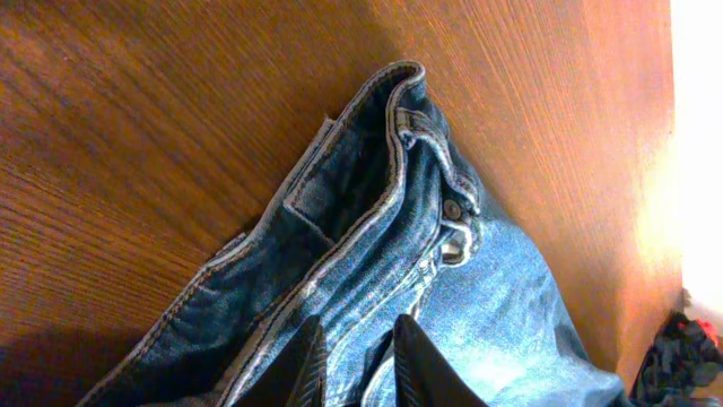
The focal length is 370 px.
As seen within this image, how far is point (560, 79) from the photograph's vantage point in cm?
27.2

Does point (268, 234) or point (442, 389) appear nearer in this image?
point (442, 389)

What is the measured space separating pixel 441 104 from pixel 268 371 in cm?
16.9

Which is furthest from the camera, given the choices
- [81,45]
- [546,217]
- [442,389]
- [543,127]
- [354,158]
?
[546,217]

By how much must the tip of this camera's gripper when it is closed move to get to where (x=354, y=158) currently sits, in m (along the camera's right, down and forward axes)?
(-0.002, -0.052, 0.056)

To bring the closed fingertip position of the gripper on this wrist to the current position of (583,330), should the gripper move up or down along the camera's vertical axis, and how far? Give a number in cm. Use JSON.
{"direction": "down", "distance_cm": 12.7}

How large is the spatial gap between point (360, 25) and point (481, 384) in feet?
0.790

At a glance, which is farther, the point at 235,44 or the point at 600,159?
the point at 600,159

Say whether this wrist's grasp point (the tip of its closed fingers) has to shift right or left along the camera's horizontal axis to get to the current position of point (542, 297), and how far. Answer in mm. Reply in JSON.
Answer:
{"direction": "right", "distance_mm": 132}

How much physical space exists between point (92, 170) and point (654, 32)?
0.477 meters

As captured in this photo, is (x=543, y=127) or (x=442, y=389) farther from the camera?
(x=543, y=127)

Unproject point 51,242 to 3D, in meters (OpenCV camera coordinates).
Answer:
(-0.094, 0.012, 0.110)

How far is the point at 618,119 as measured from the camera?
1.183 ft

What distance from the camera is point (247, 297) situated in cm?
14.7

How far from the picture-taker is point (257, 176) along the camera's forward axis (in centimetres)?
14.5

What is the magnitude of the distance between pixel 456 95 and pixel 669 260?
0.735m

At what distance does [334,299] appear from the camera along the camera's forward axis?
0.136m

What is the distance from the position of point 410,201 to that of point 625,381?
84.3 centimetres

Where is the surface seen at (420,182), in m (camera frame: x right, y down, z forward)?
(0.023, -0.009, 0.144)

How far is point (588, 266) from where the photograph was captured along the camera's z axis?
16.27 inches

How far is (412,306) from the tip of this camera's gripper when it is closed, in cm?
7.6

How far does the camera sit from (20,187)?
0.103 metres

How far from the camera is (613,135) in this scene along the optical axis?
0.362 meters

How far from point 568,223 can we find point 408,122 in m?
0.279

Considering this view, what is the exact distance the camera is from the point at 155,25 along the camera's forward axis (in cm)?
11.2

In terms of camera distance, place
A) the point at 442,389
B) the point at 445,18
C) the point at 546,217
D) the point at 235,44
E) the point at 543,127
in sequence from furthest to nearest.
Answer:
1. the point at 546,217
2. the point at 543,127
3. the point at 445,18
4. the point at 235,44
5. the point at 442,389

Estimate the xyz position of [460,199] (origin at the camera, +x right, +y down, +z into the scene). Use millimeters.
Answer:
(41, -2, 152)
